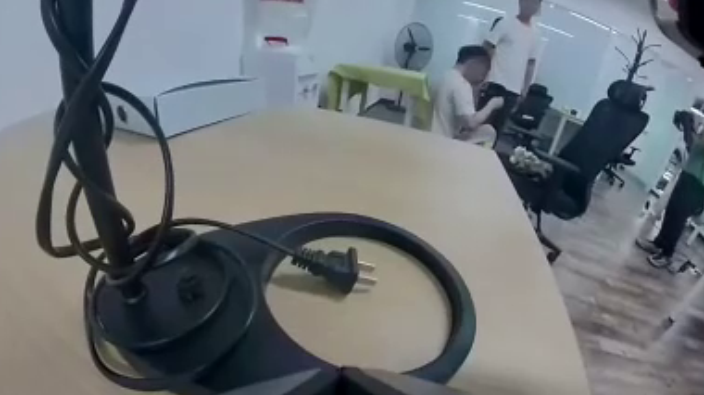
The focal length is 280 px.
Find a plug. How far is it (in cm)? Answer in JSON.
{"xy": [341, 269], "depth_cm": 16.6}
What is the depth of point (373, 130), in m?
0.472
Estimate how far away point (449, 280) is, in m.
0.182
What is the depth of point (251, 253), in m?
0.172
